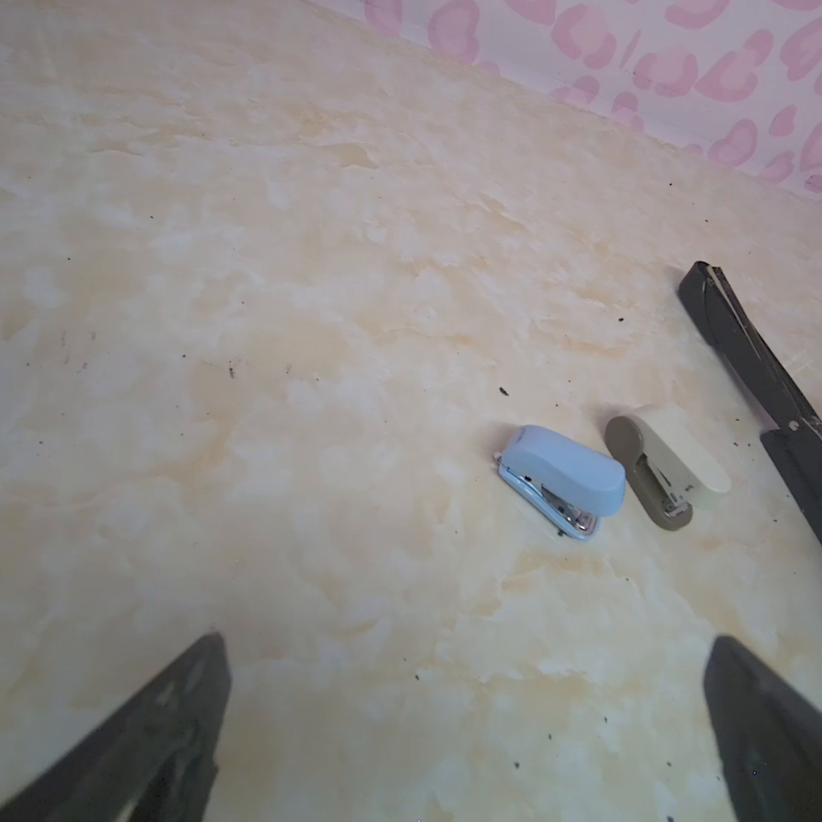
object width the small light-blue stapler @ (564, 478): 1.6 inches
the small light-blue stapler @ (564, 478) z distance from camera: 9.1 inches
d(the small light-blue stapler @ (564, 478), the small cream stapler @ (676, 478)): 3.0 inches
